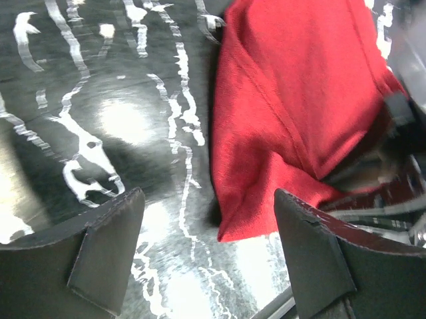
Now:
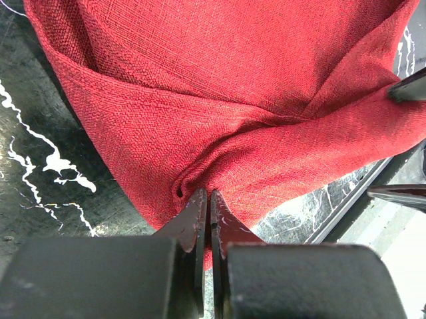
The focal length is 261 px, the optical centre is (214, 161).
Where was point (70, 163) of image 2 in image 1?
[198, 120]
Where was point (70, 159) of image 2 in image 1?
[199, 117]
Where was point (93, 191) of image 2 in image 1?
[200, 144]
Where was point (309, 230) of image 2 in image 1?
hidden
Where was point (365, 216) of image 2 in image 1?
hidden
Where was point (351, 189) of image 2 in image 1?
hidden
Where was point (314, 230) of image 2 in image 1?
hidden
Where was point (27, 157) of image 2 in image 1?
[179, 105]
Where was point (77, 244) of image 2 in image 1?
on the gripper
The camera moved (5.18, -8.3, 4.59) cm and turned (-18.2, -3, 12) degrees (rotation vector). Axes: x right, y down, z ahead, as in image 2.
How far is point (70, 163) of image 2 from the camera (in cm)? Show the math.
In image 1: (198, 120)
Lens distortion: small
Without the rotation = (198, 120) rotated by (18.2, 3, -12) degrees = (192, 32)
Shift in y = 32 - 163 = -131 px
Pixels from centre = 32 - 161 = -129 px
Depth = (focal length * move down - pixels from centre * move ahead) / shift = (261 * (-8.3) - (-129) * 4.59) / (-131) = (-2166.3 - (-592.11)) / (-131) = -1574.19 / (-131) = 12.0 cm
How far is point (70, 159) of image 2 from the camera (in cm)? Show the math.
In image 1: (199, 117)
Lens distortion: small
Without the rotation = (199, 117) rotated by (18.2, 3, -12) degrees = (193, 28)
Shift in y = 28 - 159 = -131 px
Pixels from centre = 28 - 161 = -133 px
Depth = (focal length * move down - pixels from centre * move ahead) / shift = (261 * (-8.3) - (-133) * 4.59) / (-131) = (-2166.3 - (-610.47)) / (-131) = -1555.83 / (-131) = 11.9 cm
